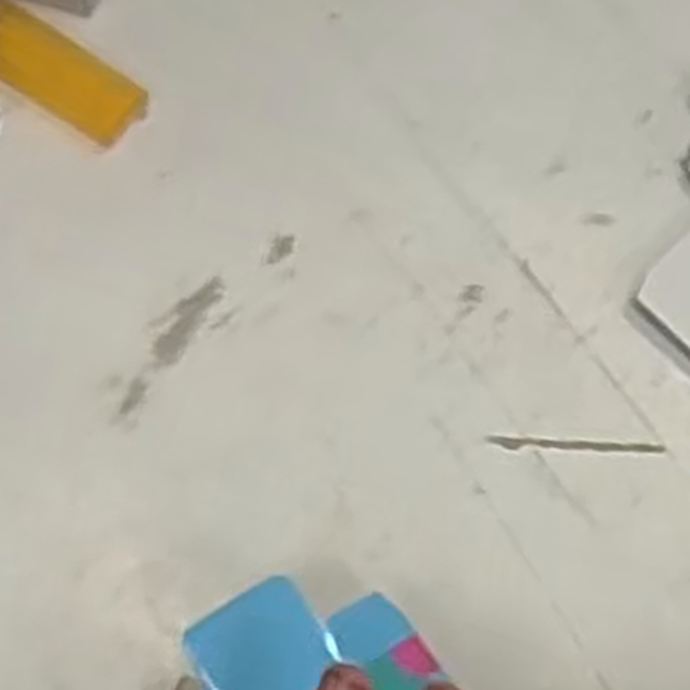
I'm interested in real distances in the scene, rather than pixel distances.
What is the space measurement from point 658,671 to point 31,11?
11.13 inches

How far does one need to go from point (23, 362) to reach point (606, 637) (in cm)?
19.1

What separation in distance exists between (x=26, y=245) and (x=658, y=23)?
0.22 m

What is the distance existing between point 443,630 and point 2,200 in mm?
191

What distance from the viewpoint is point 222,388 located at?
400 mm

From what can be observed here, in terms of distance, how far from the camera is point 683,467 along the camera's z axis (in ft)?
1.31

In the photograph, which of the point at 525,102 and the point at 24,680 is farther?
the point at 525,102

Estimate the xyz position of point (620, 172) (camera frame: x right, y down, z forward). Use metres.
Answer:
(0.088, -0.056, 0.428)

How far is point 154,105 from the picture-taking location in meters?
0.43

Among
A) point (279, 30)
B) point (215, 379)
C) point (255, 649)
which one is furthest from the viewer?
point (279, 30)

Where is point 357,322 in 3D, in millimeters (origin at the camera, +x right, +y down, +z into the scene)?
(4, -7, 411)

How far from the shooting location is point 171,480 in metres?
0.39

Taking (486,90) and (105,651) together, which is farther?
(486,90)

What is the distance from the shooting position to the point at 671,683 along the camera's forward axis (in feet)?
1.24

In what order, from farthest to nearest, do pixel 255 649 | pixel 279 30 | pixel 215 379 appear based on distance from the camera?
pixel 279 30 → pixel 215 379 → pixel 255 649

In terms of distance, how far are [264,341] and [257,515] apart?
0.05 metres

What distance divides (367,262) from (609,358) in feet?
0.26

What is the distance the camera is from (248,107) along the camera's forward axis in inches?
17.02

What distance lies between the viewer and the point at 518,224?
42.5cm

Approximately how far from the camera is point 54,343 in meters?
0.40

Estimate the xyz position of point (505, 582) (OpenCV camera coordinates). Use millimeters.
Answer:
(46, 68, 387)

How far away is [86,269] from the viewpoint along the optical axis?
1.349ft

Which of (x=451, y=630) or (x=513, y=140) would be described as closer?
(x=451, y=630)
